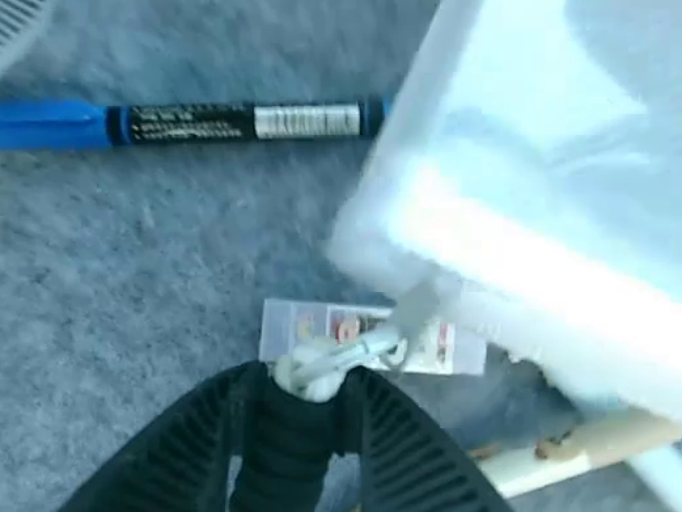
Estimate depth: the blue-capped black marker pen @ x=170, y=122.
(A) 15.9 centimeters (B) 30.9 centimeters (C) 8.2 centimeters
(A) 15.9 centimeters
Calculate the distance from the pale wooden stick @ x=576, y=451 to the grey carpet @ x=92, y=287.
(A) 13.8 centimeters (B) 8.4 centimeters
(A) 13.8 centimeters
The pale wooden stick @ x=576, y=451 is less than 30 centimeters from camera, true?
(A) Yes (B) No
(A) Yes
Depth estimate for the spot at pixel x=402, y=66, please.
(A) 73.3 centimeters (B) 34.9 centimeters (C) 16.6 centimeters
(C) 16.6 centimeters
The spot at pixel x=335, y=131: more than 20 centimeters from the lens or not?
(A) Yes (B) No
(B) No
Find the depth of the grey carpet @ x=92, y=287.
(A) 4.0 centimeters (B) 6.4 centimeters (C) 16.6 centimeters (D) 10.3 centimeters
(C) 16.6 centimeters
